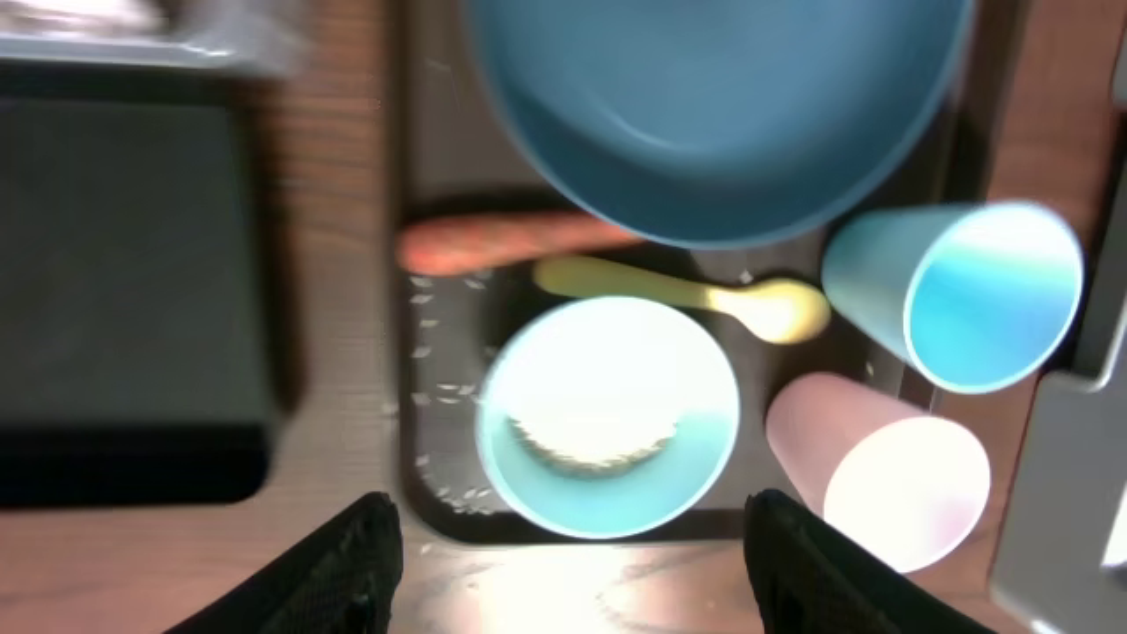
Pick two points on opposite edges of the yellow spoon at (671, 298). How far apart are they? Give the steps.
Physical span ≈ 15.6 cm
Endpoints: (537, 285), (829, 315)
Span in pixels = sqrt((829 - 537)^2 + (315 - 285)^2) = 294 px
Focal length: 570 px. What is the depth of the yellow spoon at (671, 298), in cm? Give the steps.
Distance from the camera = focal length * physical span / span in pixels = 570 * 15.6 / 294 = 30.2 cm
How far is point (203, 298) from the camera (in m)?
0.273
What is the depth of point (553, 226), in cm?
26.2
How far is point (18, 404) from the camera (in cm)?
27.6
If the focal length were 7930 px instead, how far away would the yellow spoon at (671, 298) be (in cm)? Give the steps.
Distance from the camera = focal length * physical span / span in pixels = 7930 * 15.6 / 294 = 420.8 cm
